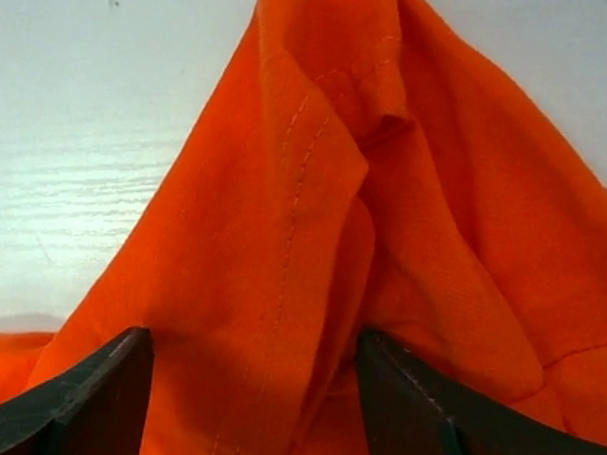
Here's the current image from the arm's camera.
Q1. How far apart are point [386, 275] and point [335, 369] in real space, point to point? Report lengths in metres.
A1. My estimate is 0.029 m.

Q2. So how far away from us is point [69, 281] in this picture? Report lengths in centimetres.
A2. Point [69, 281] sits about 17.3 cm away.

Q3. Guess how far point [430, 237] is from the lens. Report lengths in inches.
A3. About 6.0 in from the camera.

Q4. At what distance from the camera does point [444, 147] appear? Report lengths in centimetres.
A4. The camera is 15.9 cm from point [444, 147].

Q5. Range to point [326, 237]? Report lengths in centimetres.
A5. The camera is 14.9 cm from point [326, 237].

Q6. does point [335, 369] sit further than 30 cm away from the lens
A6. No.

